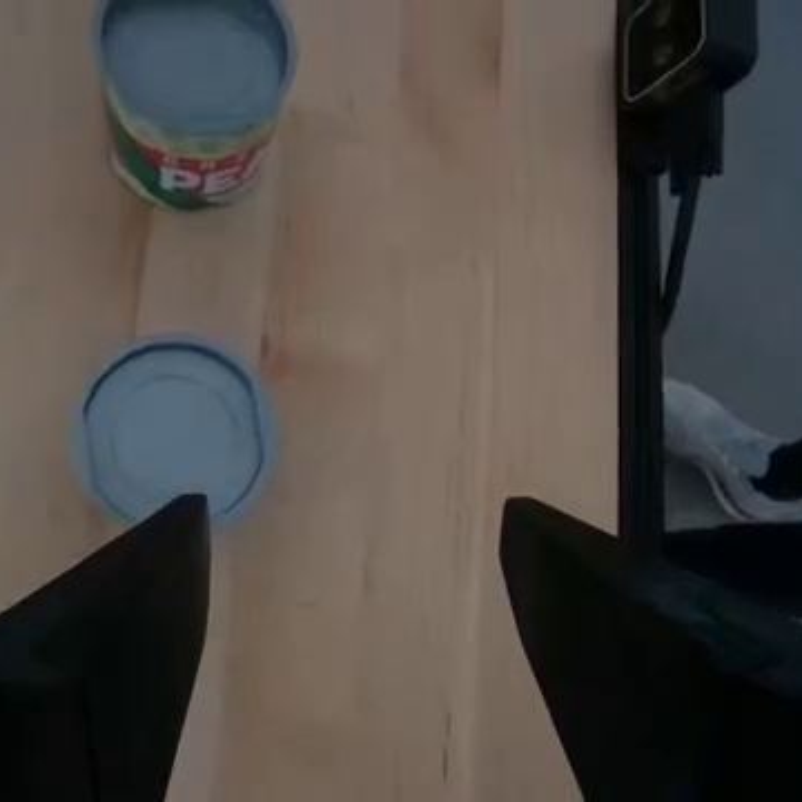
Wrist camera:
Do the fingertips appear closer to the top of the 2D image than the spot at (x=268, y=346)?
Nope.
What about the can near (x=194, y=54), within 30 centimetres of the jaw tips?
Yep.
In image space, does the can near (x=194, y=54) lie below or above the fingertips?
Above.
